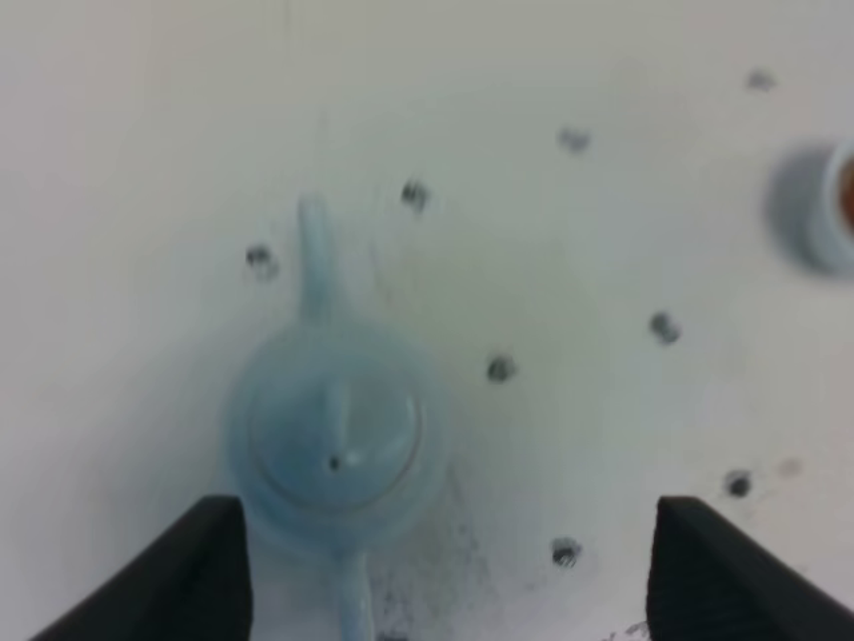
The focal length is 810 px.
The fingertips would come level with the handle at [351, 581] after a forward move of 13 cm.
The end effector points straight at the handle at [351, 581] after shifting 3 cm left and 12 cm down.
